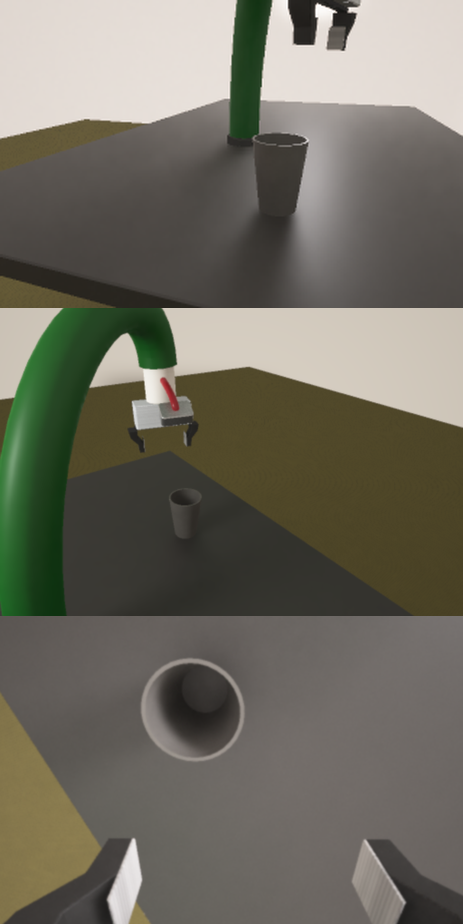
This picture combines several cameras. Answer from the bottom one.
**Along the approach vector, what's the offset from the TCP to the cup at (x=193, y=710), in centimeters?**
21.9 cm more.

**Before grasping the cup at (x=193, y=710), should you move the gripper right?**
no

